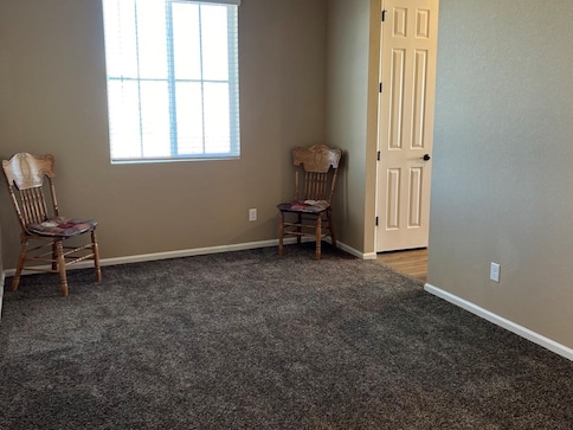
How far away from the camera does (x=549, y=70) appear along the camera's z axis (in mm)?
2744

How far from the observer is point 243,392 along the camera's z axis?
2544 mm

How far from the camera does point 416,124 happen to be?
4.70 meters

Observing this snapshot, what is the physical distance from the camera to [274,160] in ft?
16.3

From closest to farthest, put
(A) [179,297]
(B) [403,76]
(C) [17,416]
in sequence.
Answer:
(C) [17,416] < (A) [179,297] < (B) [403,76]

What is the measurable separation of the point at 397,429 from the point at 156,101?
10.9ft

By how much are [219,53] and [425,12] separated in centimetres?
189

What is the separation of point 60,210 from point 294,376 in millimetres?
2615

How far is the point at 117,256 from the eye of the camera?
454 cm

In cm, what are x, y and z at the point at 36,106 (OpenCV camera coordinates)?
(-195, -85, 407)

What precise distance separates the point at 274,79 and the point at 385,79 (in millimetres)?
1050

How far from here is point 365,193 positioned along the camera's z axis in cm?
460

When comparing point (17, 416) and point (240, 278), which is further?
point (240, 278)

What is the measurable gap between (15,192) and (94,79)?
107 cm

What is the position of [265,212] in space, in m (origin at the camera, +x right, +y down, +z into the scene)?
(-0.20, -0.03, 5.05)

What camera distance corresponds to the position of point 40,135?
4.13 meters

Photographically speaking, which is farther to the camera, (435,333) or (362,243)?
(362,243)

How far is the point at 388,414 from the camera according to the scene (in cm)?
235

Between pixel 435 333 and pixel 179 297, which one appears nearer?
pixel 435 333

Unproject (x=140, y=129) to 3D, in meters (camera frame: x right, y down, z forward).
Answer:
(-1.26, -0.74, 4.47)

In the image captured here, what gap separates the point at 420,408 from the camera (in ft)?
7.85

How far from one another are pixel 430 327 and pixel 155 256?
8.30ft

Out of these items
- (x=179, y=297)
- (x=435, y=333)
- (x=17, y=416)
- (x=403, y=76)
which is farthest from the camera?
(x=403, y=76)
